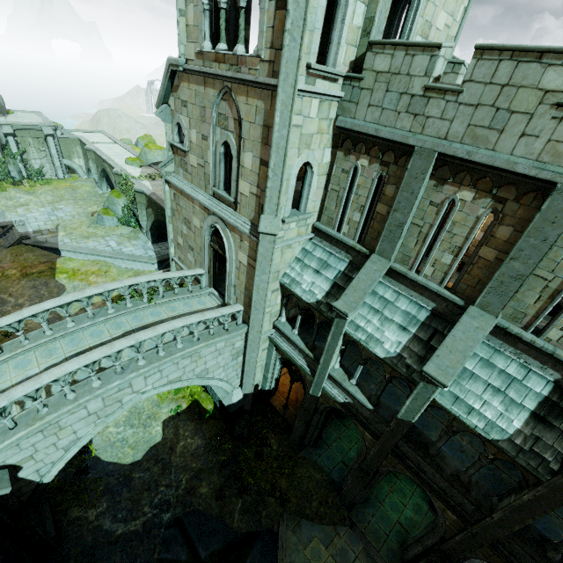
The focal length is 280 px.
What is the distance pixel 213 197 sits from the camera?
11.7 m

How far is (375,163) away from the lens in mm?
8828

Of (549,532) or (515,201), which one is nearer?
(515,201)

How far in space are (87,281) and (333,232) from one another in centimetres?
2114

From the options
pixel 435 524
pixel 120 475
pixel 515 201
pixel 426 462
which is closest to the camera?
pixel 515 201

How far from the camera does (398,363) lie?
8.72 meters

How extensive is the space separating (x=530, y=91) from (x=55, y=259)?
2992cm

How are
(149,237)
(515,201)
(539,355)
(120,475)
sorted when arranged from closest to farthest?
(515,201) → (539,355) → (120,475) → (149,237)

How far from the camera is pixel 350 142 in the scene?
30.2 ft

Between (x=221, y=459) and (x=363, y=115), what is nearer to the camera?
(x=363, y=115)

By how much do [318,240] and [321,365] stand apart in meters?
5.02

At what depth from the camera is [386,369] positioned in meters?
9.39

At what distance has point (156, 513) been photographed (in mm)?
11859

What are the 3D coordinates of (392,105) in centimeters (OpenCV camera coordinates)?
(307, -487, 777)

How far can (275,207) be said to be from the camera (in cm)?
919

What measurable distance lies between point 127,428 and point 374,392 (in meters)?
12.3

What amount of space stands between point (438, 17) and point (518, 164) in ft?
25.7

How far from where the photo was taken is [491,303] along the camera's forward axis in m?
7.43

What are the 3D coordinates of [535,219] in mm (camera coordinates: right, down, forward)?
(5677, -1387, 6297)

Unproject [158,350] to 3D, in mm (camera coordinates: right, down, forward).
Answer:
(-4295, 2417, 9852)

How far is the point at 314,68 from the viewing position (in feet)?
24.4

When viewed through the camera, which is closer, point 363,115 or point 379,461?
point 363,115

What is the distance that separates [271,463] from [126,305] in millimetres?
10018
